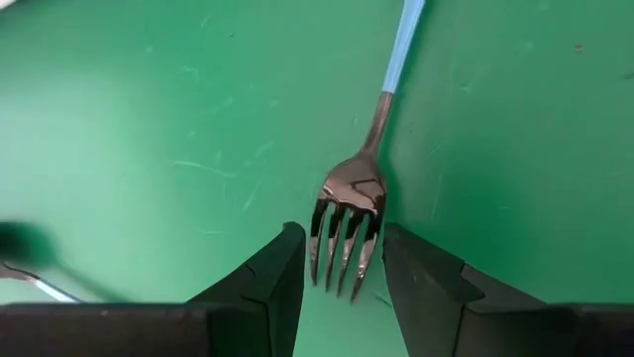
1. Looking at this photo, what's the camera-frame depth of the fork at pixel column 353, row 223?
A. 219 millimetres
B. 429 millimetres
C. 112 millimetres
C
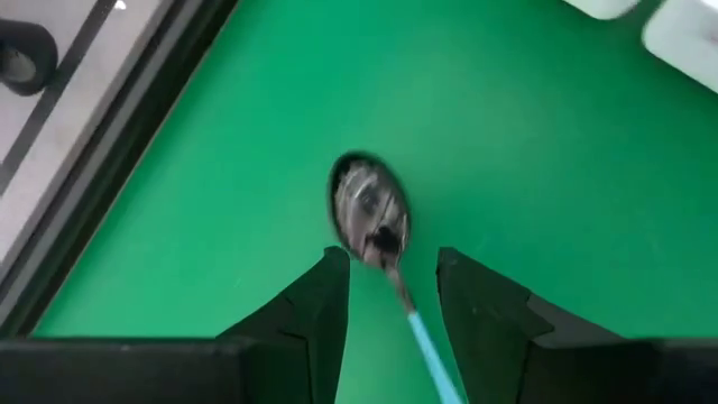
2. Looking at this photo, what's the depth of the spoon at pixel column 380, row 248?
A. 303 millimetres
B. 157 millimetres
B
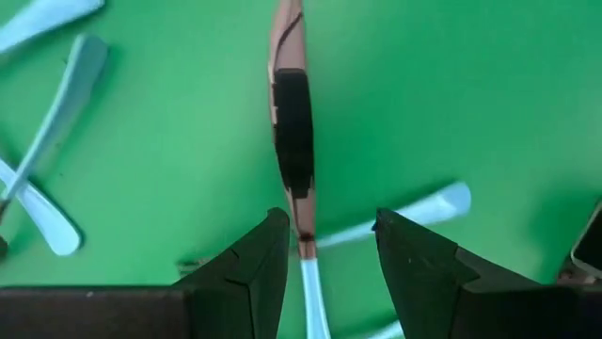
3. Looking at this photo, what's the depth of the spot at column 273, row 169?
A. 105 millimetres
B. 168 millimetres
B
